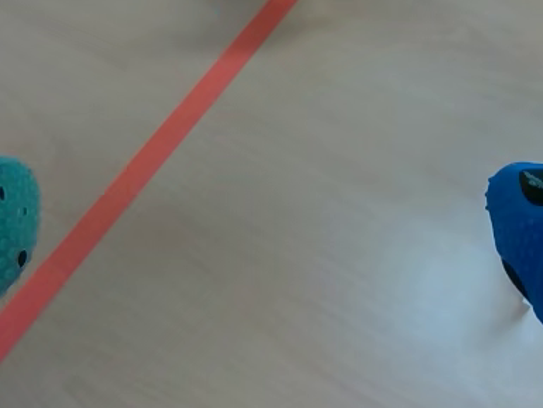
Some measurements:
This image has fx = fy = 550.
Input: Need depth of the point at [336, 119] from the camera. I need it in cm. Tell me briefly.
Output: The point at [336, 119] sits about 37.4 centimeters away.
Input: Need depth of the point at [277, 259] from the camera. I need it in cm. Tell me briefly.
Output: The point at [277, 259] sits about 33.5 centimeters away.
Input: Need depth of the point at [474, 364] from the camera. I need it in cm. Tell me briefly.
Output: The point at [474, 364] sits about 29.8 centimeters away.
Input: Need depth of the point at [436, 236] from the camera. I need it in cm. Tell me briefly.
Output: The point at [436, 236] sits about 33.1 centimeters away.
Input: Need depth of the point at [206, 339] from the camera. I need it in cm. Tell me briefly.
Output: The point at [206, 339] sits about 31.8 centimeters away.
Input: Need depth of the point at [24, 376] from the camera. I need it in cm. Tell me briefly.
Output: The point at [24, 376] sits about 31.9 centimeters away.
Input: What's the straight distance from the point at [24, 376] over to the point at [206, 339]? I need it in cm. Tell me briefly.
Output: 10.1 centimeters or so.
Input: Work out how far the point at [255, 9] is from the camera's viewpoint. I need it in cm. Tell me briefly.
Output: Somewhere near 42.4 centimeters.
